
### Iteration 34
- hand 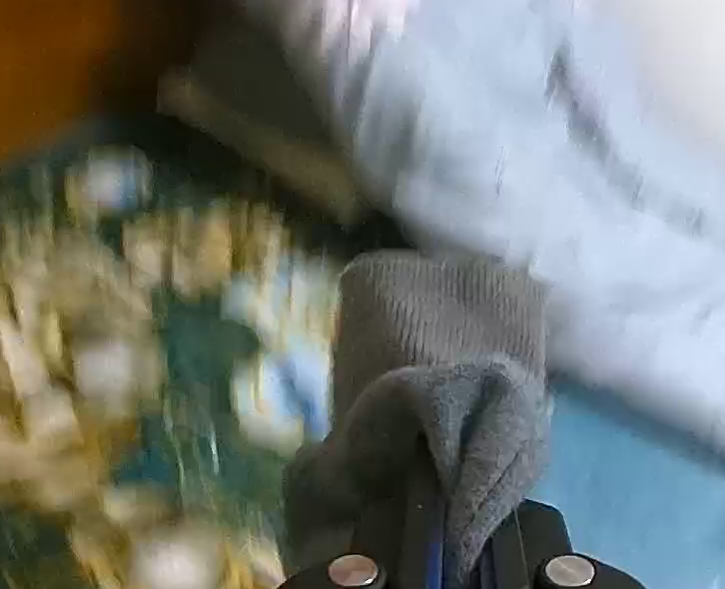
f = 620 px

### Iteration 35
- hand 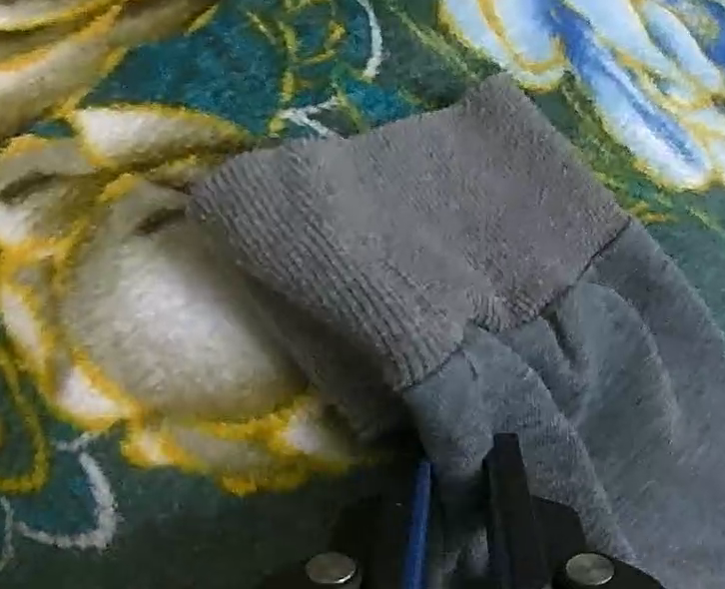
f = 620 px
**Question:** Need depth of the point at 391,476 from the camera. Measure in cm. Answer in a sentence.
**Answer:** The camera sees the point at 391,476 at a depth of 13.1 cm.

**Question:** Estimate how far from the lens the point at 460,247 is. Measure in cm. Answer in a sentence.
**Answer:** The camera sees the point at 460,247 at a depth of 14.7 cm.

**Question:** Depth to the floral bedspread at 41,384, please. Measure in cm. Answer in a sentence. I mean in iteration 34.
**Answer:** The distance between the camera and the floral bedspread at 41,384 comes out to 36.8 cm.

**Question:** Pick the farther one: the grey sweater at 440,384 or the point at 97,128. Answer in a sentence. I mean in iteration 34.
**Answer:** Of the pair the grey sweater at 440,384 and the point at 97,128, the one farther out is the point at 97,128.

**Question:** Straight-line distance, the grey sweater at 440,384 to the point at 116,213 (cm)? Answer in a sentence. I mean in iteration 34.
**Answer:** Measured in 3D, the distance from the grey sweater at 440,384 to the point at 116,213 is 47.8 cm.

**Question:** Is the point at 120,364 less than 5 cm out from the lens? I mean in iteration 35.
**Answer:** No

